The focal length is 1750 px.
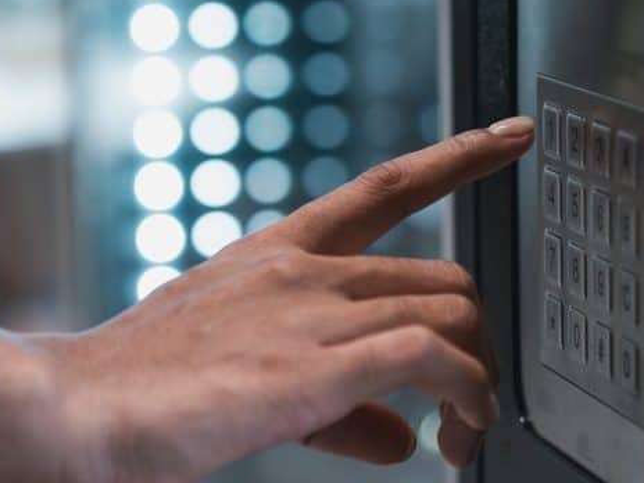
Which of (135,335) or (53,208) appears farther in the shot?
(53,208)

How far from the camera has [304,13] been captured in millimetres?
1748

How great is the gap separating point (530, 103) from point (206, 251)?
100 cm

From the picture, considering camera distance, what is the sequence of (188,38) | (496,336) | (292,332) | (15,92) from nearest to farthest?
(292,332)
(496,336)
(188,38)
(15,92)

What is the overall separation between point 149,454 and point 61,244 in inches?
46.2

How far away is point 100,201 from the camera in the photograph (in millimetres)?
1612

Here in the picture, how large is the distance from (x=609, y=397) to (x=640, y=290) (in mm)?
55

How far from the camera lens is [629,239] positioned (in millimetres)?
594

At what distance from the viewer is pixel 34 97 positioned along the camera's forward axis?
289 cm

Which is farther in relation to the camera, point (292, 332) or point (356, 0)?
point (356, 0)

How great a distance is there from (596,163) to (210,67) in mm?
1051

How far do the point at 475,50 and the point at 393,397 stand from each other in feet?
4.18

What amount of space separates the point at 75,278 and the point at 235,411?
109 cm

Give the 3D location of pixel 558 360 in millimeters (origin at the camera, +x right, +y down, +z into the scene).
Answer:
(89, 45, 668)

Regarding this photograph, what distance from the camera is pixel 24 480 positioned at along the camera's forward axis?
58cm

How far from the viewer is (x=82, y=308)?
1.64m

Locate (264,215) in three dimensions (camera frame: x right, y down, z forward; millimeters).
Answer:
(-57, -25, 1727)

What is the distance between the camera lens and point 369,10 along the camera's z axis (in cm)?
180

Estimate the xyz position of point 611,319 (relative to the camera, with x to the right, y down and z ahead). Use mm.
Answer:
(100, 27, 616)

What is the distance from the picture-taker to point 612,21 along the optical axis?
598mm

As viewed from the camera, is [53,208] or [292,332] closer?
[292,332]

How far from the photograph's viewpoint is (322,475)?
78.4 inches

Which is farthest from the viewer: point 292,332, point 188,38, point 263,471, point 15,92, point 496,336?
point 15,92
